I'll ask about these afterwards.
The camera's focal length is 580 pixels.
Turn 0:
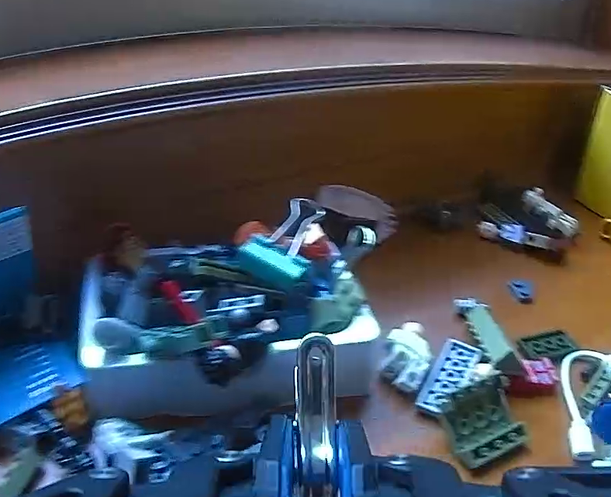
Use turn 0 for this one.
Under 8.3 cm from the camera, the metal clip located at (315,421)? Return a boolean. false
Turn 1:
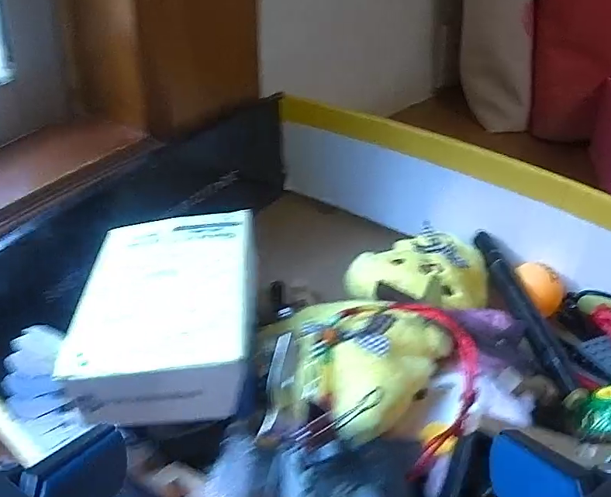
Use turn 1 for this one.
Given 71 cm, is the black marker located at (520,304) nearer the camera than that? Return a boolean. true
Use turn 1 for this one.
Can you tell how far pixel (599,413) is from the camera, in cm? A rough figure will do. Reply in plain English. Pixel (599,413) sits 27 cm from the camera.
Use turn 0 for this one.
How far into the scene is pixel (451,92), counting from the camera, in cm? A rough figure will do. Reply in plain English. The scene depth at pixel (451,92) is 33 cm.
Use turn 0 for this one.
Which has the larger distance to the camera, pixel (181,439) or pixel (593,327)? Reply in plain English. Of the two, pixel (181,439) and pixel (593,327), the farther is pixel (593,327).
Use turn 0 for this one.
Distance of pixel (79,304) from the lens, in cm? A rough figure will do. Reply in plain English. The z-distance from the camera to pixel (79,304) is 24 cm.
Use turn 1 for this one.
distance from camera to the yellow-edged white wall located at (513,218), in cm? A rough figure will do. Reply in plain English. Looking through the camera, the yellow-edged white wall located at (513,218) is about 39 cm away.
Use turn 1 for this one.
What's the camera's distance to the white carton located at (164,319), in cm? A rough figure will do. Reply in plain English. In camera coordinates, the white carton located at (164,319) has a depth of 23 cm.
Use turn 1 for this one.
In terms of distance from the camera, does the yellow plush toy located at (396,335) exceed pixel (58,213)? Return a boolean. false
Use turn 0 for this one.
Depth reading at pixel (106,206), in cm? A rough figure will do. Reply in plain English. Pixel (106,206) sits 24 cm from the camera.
